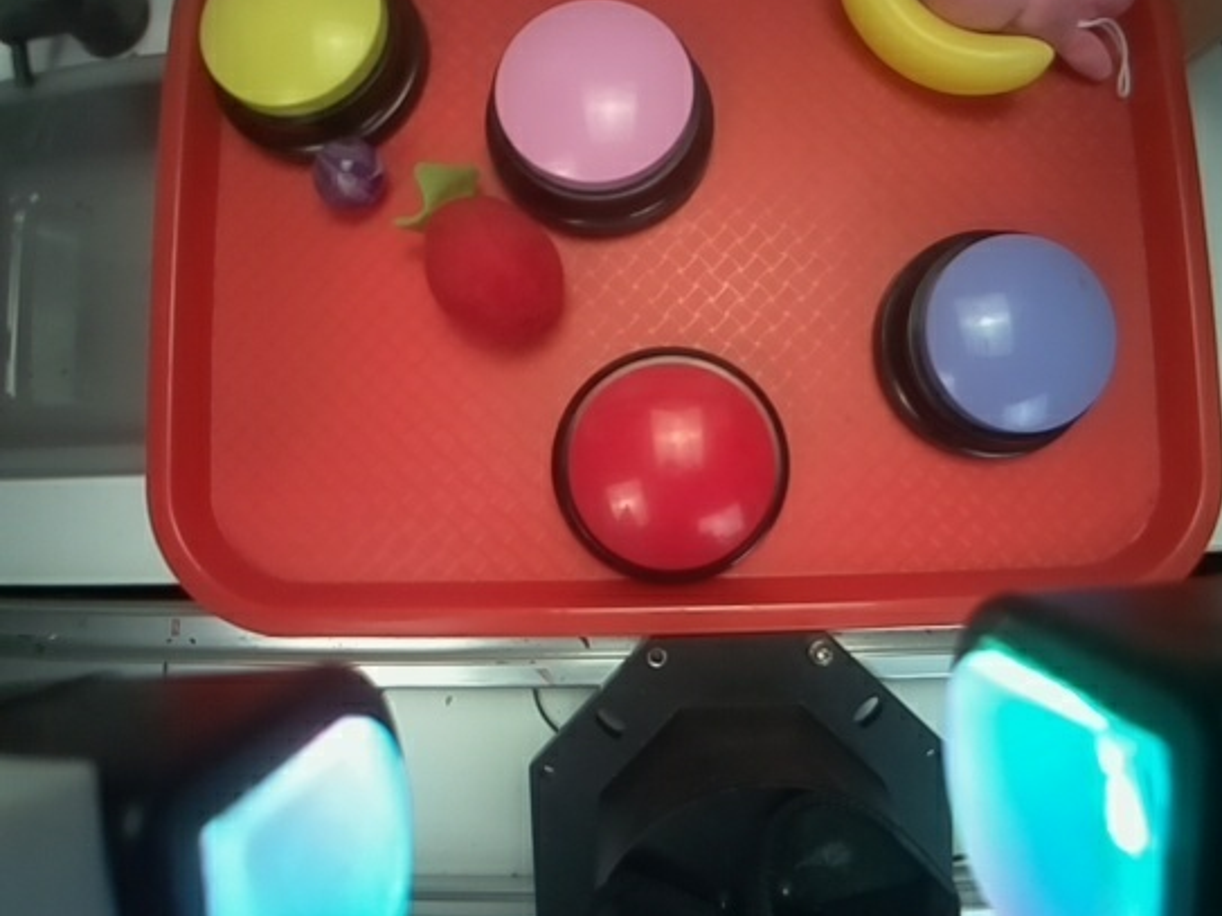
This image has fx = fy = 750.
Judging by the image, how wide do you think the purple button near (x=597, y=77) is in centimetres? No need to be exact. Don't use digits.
Seven centimetres.
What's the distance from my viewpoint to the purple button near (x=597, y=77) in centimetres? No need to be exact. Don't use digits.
Twenty-six centimetres.
